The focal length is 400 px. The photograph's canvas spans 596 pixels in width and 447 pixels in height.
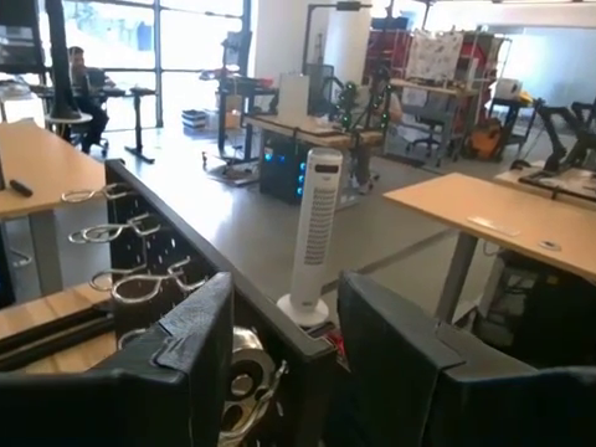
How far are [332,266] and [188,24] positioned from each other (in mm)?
3374

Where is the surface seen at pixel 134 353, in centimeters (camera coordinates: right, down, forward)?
(-2.6, 2.1, 6.3)

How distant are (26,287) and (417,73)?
4647 millimetres

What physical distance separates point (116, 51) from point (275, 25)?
69.18 inches

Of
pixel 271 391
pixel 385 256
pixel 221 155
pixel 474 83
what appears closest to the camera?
pixel 271 391

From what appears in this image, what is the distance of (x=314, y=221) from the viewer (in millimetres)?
2018

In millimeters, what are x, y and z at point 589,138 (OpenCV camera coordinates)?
(1606, -472, 2363)

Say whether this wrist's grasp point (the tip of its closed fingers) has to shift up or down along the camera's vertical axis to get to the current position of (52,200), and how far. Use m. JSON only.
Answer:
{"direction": "up", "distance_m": 0.113}

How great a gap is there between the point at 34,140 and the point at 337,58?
2616 millimetres

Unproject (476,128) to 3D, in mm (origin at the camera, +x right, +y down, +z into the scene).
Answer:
(2176, -1170, 5143)

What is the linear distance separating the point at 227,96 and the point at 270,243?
198.7 cm

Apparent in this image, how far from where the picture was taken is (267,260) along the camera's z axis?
2824 millimetres

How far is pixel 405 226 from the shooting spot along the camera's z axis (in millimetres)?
3561

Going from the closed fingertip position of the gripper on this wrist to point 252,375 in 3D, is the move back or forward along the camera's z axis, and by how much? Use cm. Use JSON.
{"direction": "forward", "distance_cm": 7.1}

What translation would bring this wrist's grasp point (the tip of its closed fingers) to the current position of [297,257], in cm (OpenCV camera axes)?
(-0.9, 16.0, 201.8)

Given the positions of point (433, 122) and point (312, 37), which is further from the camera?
point (433, 122)

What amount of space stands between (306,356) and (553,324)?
7.551ft

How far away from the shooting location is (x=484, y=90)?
4.89m

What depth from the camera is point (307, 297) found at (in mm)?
2184

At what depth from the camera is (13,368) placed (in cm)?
64.3

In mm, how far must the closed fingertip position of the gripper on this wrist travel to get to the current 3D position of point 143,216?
222

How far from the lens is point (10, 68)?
11.412 ft

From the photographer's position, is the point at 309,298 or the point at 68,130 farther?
the point at 68,130

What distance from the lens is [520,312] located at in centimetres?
211.4

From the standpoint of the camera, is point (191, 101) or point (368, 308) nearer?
point (368, 308)

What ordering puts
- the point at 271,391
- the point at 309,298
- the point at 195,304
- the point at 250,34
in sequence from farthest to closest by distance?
the point at 250,34, the point at 309,298, the point at 271,391, the point at 195,304

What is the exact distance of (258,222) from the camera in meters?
3.34
